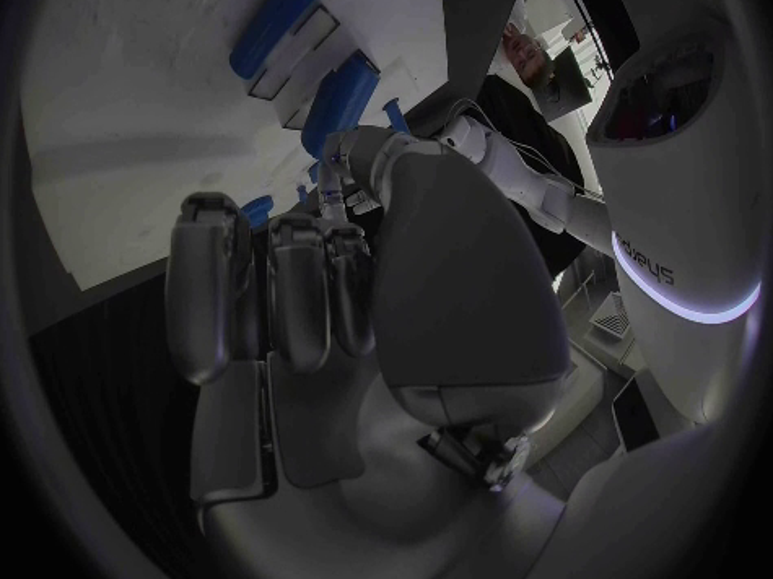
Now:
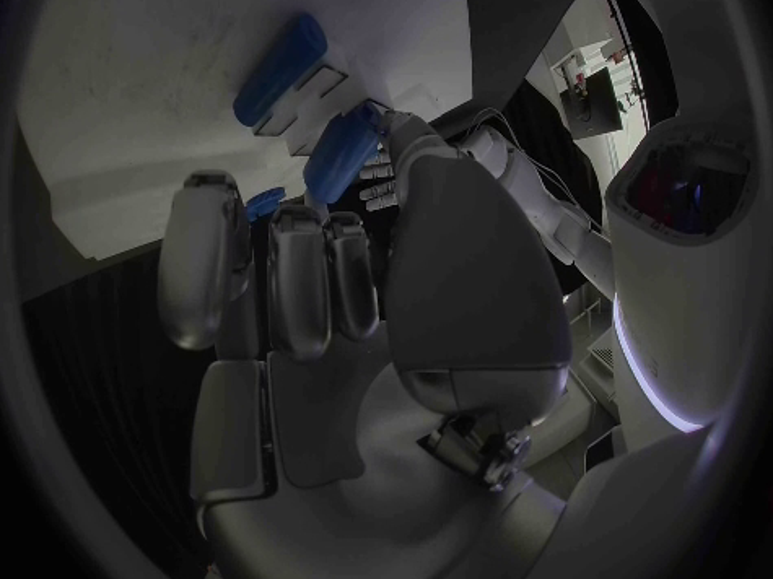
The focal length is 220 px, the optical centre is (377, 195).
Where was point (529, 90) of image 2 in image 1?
[499, 82]
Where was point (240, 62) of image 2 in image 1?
[239, 8]
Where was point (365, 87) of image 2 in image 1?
[355, 39]
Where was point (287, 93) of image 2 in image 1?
[283, 39]
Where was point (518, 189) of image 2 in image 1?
[499, 170]
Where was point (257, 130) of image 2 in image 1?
[252, 89]
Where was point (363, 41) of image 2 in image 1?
out of view
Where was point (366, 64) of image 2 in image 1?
[353, 26]
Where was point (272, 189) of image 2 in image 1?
[259, 197]
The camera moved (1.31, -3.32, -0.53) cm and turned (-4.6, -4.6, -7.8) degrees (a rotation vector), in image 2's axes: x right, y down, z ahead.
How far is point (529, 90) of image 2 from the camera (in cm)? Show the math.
Same point in image 1: (499, 82)
Lens distortion: too large to triangulate
Depth ≈ 106.3 cm
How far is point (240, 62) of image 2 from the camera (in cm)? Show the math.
Same point in image 1: (239, 8)
Lens distortion: too large to triangulate
Depth ≈ 7.5 cm
